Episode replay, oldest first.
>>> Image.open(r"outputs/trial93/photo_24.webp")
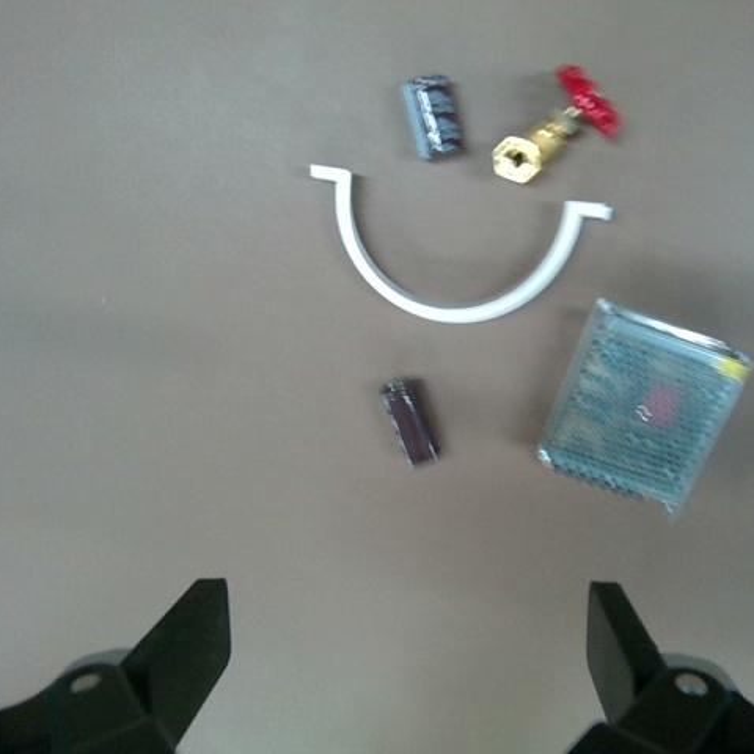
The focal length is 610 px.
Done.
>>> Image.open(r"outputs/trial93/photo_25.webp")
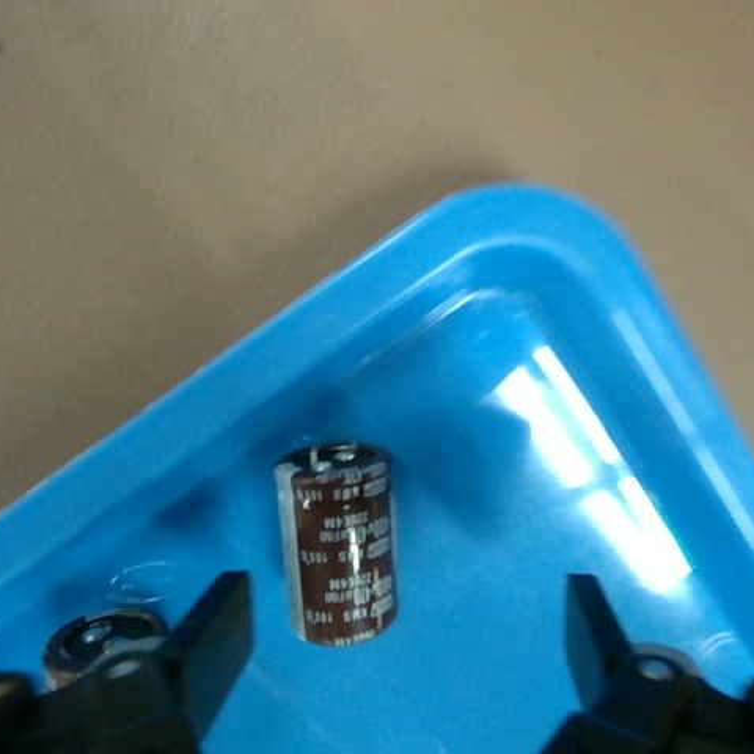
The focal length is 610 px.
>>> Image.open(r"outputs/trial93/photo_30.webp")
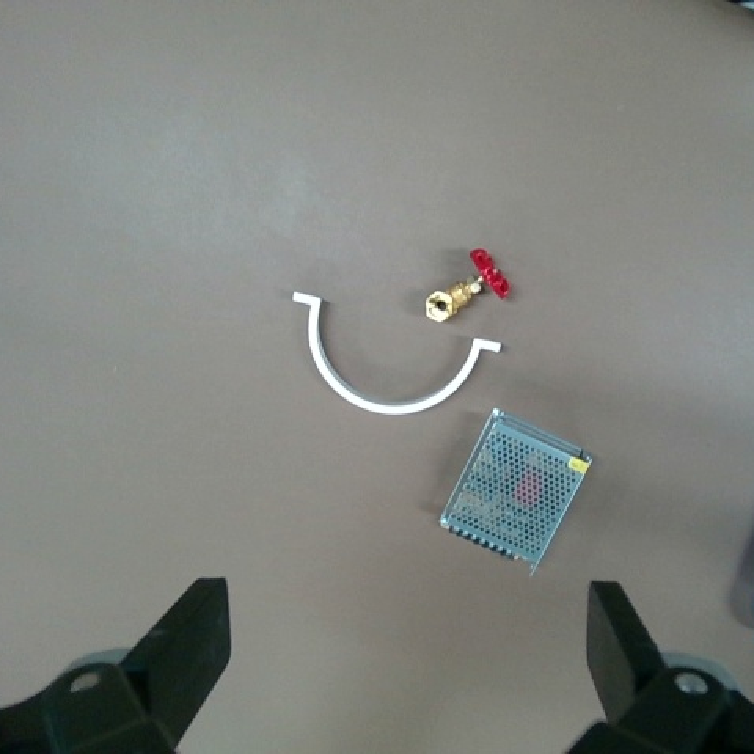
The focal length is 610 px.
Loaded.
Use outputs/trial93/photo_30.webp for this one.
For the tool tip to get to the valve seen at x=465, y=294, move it 2.7 cm right, 10.8 cm up and 40.3 cm forward.
